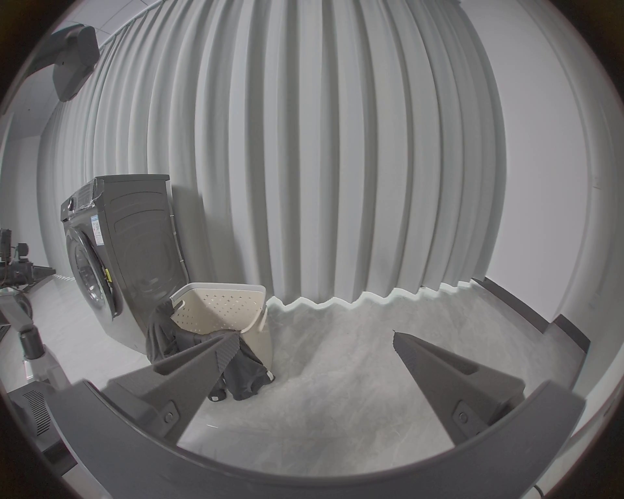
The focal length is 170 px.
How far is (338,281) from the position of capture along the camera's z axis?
3.423 ft

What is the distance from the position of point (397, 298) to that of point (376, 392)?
0.701 m

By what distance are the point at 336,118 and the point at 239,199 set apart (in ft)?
2.209

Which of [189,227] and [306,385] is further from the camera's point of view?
[189,227]

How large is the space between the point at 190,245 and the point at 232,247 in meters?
0.262

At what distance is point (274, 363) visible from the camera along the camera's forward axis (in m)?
0.653

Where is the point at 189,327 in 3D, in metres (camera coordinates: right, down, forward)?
(-0.517, 0.332, 0.574)

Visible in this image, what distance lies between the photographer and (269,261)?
100.4cm

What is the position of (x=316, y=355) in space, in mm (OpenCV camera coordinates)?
(18, 487, 695)

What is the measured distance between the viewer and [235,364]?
1.293 ft

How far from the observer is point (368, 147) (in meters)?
0.764

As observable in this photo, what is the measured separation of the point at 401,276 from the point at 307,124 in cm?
108.5

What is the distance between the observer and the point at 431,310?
3.033ft

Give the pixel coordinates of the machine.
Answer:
(124, 246)

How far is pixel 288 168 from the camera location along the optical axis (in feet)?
2.628

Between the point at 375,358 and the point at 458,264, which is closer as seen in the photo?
the point at 375,358

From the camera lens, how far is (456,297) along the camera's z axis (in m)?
1.001

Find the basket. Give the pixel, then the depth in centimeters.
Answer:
[220, 306], 65.8 centimeters

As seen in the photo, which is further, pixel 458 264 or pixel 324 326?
pixel 458 264
